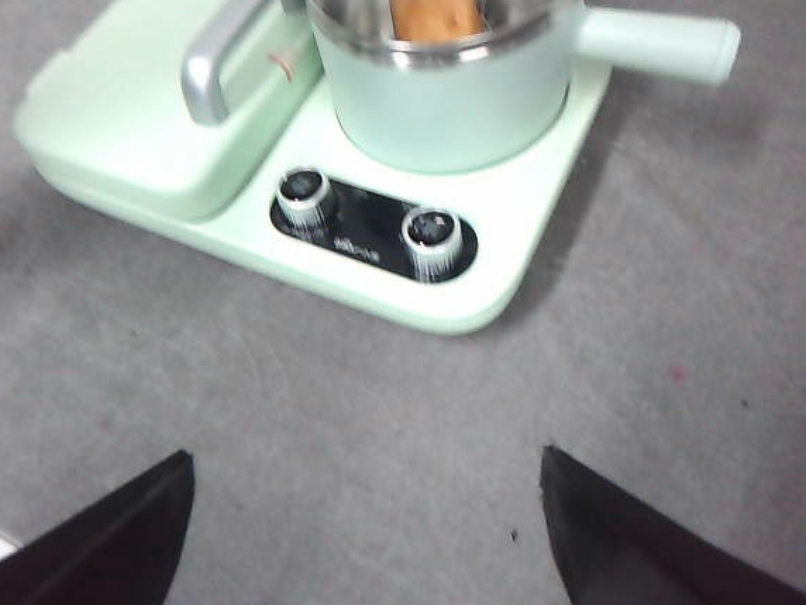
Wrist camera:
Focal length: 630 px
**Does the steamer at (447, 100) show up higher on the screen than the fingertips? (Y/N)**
Y

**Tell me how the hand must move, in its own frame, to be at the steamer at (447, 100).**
43 mm to the right, then 57 mm up, then 257 mm forward

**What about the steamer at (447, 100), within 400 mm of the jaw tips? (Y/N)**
Y

